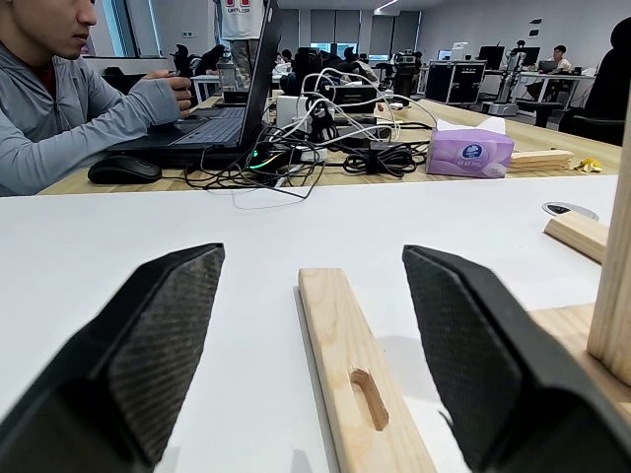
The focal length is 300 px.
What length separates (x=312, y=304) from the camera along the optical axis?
20.4 centimetres

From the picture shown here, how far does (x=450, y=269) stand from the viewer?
7.1 centimetres

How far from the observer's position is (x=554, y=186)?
458mm

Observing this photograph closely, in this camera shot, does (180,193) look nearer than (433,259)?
No

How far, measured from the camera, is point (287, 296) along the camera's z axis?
0.24 meters

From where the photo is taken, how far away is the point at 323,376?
162 mm

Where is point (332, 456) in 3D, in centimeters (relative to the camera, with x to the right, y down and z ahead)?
(0.9, 10.0, 14.1)

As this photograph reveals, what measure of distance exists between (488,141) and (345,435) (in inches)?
19.78

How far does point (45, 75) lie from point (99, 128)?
26.6cm

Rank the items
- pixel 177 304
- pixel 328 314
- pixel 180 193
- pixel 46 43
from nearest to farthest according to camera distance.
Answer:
pixel 177 304, pixel 328 314, pixel 180 193, pixel 46 43

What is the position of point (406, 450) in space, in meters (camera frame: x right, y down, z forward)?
(0.040, 0.088, 0.127)

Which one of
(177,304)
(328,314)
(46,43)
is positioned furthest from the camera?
(46,43)

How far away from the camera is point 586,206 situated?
0.40m

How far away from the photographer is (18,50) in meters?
0.58

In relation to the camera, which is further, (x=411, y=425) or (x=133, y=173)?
(x=133, y=173)

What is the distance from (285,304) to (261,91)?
497 mm

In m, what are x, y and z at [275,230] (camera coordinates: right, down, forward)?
(-0.043, -0.016, 0.340)

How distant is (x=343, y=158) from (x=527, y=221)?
0.34 metres

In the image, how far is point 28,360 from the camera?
18.7cm

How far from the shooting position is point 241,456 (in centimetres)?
14.1

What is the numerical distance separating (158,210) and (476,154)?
48.4 centimetres
